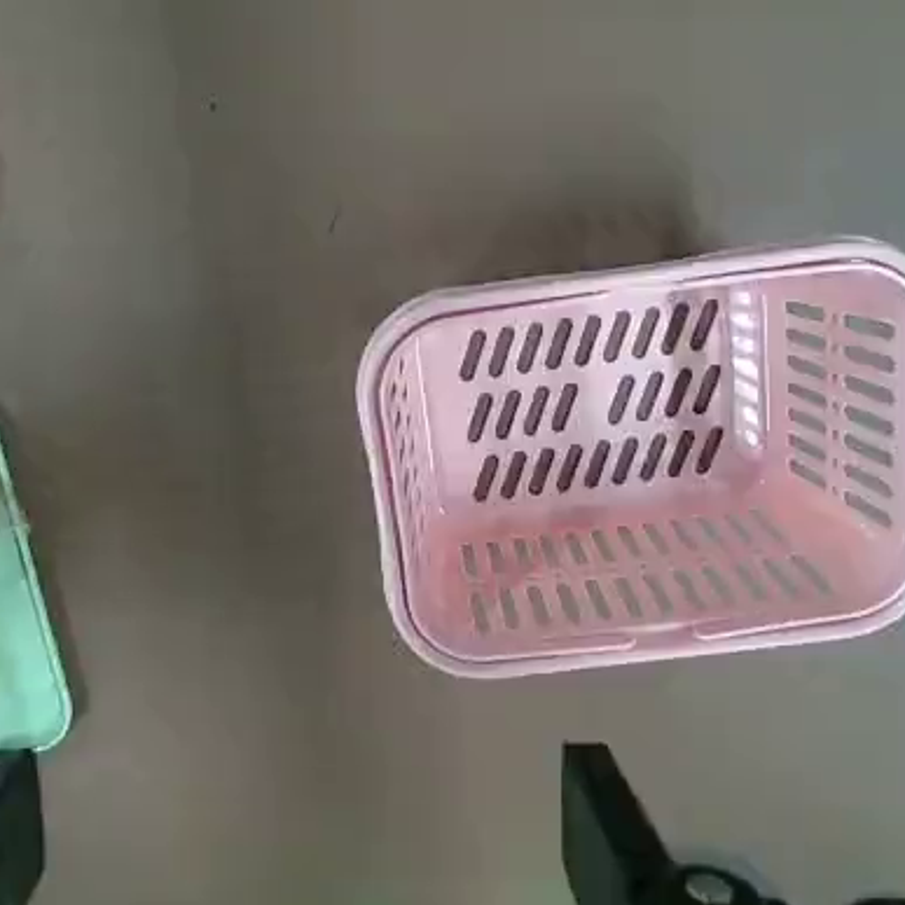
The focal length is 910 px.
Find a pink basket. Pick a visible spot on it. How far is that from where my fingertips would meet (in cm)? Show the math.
Where the fingertips would meet: pixel (308, 751), depth ~ 15.6 cm
Pink basket: pixel (674, 459), depth ~ 58.7 cm
Forward = object depth - fingertip depth = 58.7 - 15.6 = 43.1 cm
Right of the fingertips ~ 21.4 cm
Down from the fingertips ~ -3.8 cm
Distance = sqrt(forward**2 + right**2 + down**2) = sqrt(43.1**2 + 21.4**2 + (-3.8)**2) = 48.3 cm
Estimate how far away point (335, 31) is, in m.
0.530
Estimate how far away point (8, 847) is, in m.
0.127
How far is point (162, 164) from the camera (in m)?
0.555
